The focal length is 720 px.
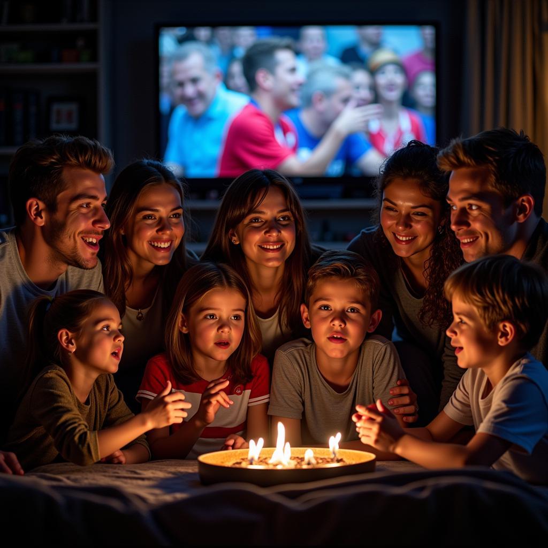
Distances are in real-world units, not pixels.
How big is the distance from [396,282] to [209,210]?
9.30 ft

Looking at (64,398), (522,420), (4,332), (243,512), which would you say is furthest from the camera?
(4,332)

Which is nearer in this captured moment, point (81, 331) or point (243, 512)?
point (243, 512)

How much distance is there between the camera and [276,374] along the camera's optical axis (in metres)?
2.45

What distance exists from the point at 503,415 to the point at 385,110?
3807 millimetres

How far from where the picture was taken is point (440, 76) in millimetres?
5215

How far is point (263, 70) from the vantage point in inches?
205

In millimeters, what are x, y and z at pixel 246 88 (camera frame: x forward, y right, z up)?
(5176, -194, 1333)

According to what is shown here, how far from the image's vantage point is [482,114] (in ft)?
17.0

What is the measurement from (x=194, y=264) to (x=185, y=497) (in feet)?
5.14

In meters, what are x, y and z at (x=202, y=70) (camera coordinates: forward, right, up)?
(5.17, -0.51, 1.46)

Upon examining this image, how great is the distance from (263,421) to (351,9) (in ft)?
12.7

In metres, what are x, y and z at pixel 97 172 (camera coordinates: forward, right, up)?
(2.61, -0.64, 0.37)

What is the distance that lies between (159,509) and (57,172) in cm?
151

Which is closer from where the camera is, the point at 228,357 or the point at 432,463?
the point at 432,463

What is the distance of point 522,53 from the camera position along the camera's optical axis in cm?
511

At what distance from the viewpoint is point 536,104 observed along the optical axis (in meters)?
5.16

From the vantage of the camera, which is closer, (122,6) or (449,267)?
(449,267)

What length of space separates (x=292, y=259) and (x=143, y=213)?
1.94 ft

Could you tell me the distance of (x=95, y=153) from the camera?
2561mm

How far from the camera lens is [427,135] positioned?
519cm

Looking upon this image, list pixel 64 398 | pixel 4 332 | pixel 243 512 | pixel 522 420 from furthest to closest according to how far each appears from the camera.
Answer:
pixel 4 332 > pixel 64 398 > pixel 522 420 > pixel 243 512

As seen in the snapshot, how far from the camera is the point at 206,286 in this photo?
2434mm
